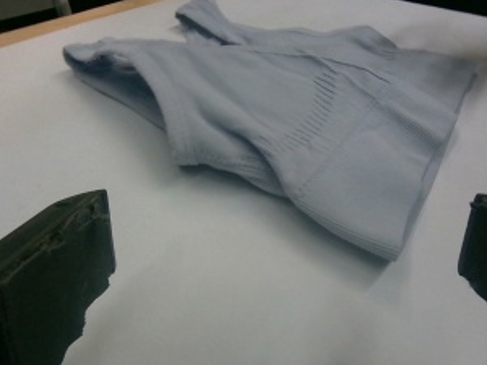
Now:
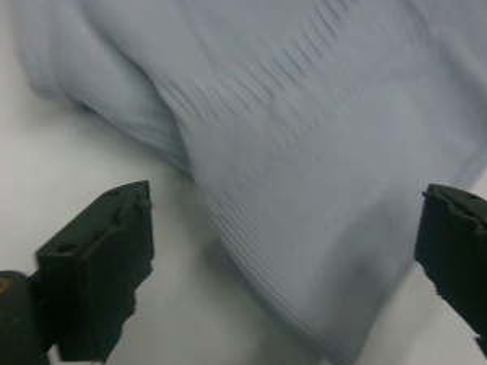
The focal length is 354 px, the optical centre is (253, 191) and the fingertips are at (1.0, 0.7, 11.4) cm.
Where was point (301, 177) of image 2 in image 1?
[338, 175]
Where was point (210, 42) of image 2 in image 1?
[266, 120]
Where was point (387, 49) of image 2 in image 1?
[359, 114]
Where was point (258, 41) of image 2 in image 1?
[290, 117]
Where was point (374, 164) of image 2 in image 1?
[374, 168]
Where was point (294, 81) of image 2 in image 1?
[316, 134]
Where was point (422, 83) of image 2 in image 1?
[385, 129]
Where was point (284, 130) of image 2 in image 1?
[321, 155]
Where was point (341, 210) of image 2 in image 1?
[365, 188]
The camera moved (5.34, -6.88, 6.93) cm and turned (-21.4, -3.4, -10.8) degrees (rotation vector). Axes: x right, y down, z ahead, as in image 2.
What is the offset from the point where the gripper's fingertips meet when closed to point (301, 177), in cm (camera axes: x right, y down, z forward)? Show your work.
Same point in image 1: (338, 175)
Lens distortion: small
Without the rotation = (338, 175) rotated by (21.4, 3.4, 10.8) degrees = (384, 54)
Disparity in y = 54 − 177 = -123 px
Pixels from centre = 54 − 191 = -137 px
Depth = (focal length × move down − pixels from centre × move ahead) / disparity = (354 × (-6.88) − (-137) × 6.93) / (-123) = (-2435.52 − (-949.41)) / (-123) = -1486.11 / (-123) = 12.1 cm
Right of the camera = (x − centre x) × depth / focal length = (301 − 253) × 12.1 / 354 = 1.6 cm
Down from the camera = (y − centre y) × depth / focal length = (177 − 191) × 12.1 / 354 = -0.5 cm
From the fingertips = (right, down, depth) − fingertips = (1.6, -0.5, 12.1) − (1.0, 0.7, 11.4) = (0.6, -1.2, 0.7) cm
Would closing now pinch that exact spot? maybe
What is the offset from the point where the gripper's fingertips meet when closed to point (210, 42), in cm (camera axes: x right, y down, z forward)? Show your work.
Same point in image 1: (266, 120)
Lens distortion: small
Without the rotation = (266, 120) rotated by (21.4, 3.4, 10.8) degrees = (320, -30)
Disparity in x = 320 − 210 = 110 px
Pixels from centre = 320 − 253 = 67 px
Depth = (focal length × move right − pixels from centre × move ahead) / disparity = (354 × 5.34 − 67 × 6.93) / 110 = (1890.36 − 464.31) / 110 = 1426.05 / 110 = 13.0 cm
Right of the camera = (x − centre x) × depth / focal length = (210 − 253) × 13.0 / 354 = -1.6 cm
Down from the camera = (y − centre y) × depth / focal length = (42 − 191) × 13.0 / 354 = -5.5 cm
From the fingertips = (right, down, depth) − fingertips = (-1.6, -5.5, 13.0) − (1.0, 0.7, 11.4) = (-2.6, -6.2, 1.6) cm
Would closing now pinch that exact spot? no
